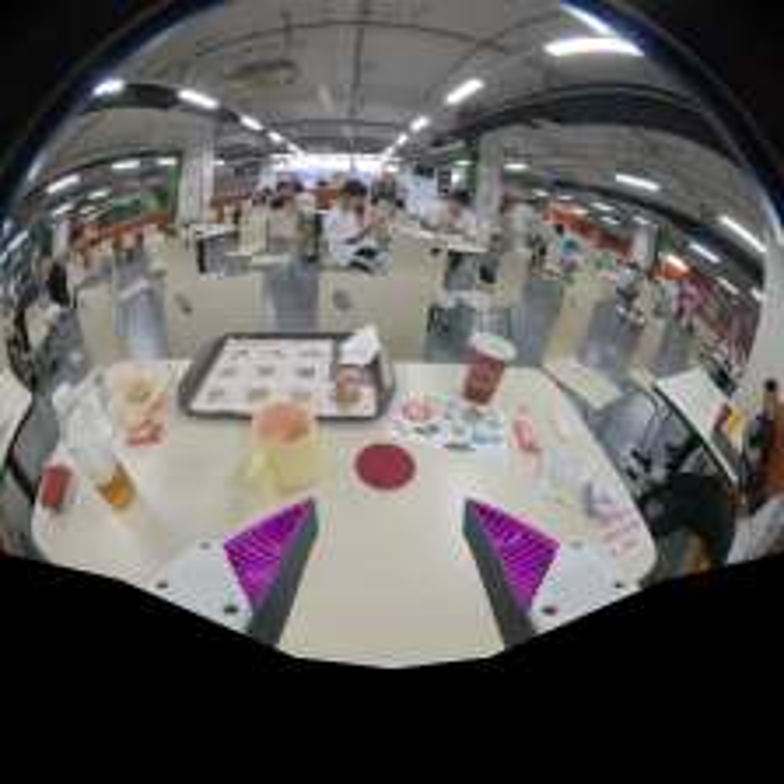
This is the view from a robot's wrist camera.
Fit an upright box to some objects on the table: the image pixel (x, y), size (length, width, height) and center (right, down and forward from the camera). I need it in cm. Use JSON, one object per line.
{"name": "yellow mug", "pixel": [288, 442], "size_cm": [11.3, 9.5, 8.7], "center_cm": [-14.3, 8.2, 39.4]}

